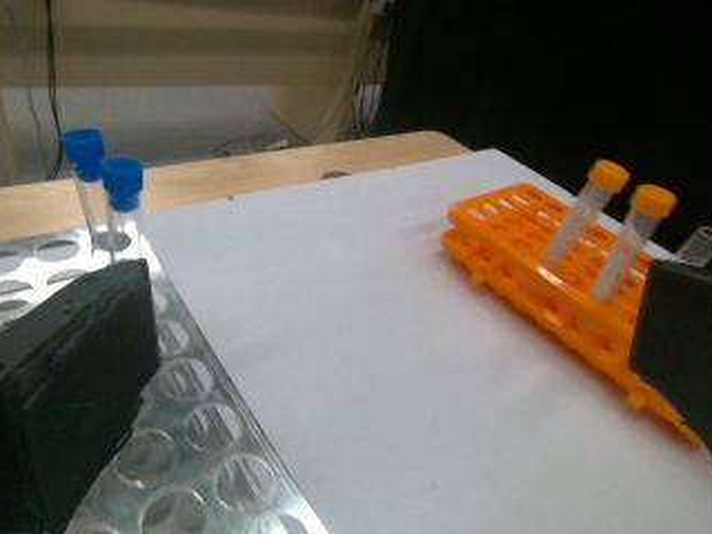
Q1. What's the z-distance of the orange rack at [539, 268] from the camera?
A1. 0.355 metres

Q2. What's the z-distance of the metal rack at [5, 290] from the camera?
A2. 0.194 metres

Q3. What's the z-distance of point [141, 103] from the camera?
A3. 2.103 metres

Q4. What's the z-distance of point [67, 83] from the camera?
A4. 1.322 metres

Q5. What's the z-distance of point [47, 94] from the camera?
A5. 1.346 metres

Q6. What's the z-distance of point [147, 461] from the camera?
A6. 0.154 metres

